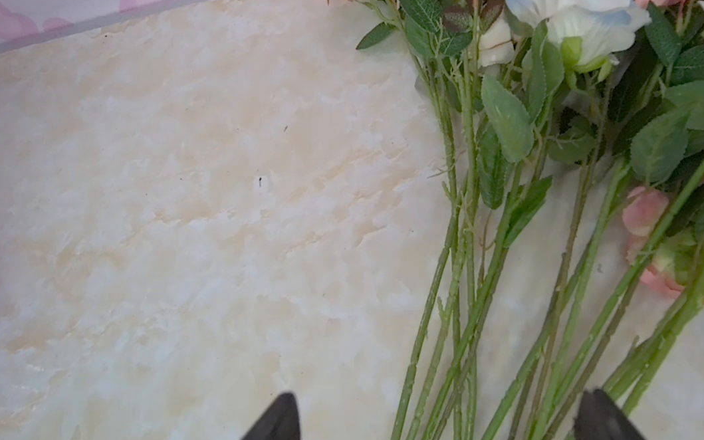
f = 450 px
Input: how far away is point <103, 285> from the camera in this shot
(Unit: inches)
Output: 15.7 inches.
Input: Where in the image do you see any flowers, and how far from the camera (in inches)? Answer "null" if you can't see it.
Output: <575, 10>, 8.7 inches
